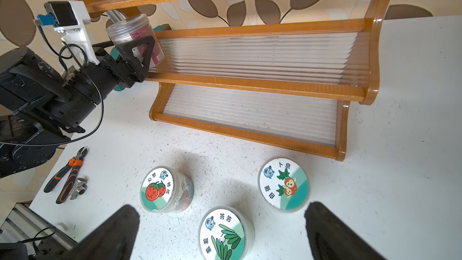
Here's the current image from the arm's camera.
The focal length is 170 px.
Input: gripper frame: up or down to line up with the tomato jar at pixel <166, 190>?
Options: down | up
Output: down
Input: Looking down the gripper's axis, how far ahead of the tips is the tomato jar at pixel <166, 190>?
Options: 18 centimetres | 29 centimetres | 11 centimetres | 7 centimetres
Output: 18 centimetres
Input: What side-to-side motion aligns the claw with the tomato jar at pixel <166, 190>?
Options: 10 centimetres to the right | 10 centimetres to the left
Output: 10 centimetres to the left
